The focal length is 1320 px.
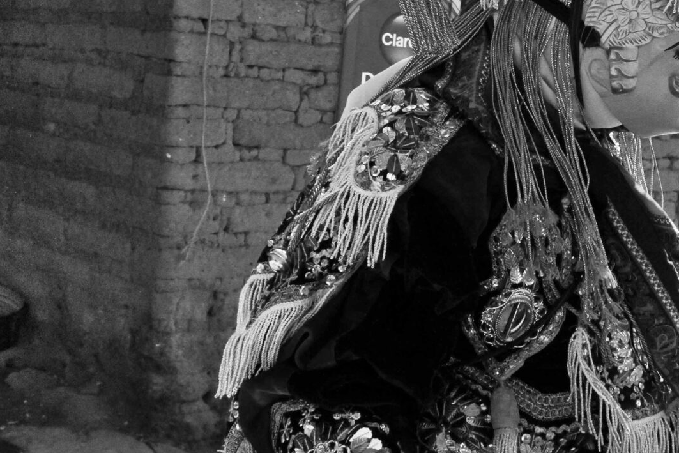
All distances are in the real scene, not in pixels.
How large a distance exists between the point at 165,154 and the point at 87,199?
0.80 m

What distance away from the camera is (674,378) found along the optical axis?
6.43ft

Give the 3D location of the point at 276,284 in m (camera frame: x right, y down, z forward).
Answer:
(-0.09, 0.08, 1.86)

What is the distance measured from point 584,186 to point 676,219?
233 inches

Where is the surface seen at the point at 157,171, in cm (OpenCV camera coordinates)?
(-81, -25, 602)

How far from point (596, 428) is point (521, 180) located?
38 centimetres

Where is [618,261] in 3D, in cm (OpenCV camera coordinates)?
(43, 5, 202)

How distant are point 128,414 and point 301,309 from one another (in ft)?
15.2

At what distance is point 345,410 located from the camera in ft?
5.84

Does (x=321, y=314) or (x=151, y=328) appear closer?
(x=321, y=314)

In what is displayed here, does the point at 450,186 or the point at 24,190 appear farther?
the point at 24,190

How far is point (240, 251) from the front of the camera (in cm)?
621

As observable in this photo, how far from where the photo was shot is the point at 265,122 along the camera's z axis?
6.16 meters

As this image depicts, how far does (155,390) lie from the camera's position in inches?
241

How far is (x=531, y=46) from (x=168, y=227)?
414cm

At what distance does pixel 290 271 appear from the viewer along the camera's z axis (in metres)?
1.85

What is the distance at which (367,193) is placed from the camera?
1.81 meters

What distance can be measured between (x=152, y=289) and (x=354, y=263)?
4363 millimetres

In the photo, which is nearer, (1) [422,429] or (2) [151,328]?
(1) [422,429]

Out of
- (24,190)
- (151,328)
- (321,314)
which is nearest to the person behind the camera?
(321,314)

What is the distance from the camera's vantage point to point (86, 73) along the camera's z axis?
21.7ft

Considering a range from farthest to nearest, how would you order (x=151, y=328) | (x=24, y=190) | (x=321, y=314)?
1. (x=24, y=190)
2. (x=151, y=328)
3. (x=321, y=314)

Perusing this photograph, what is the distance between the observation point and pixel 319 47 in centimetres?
626
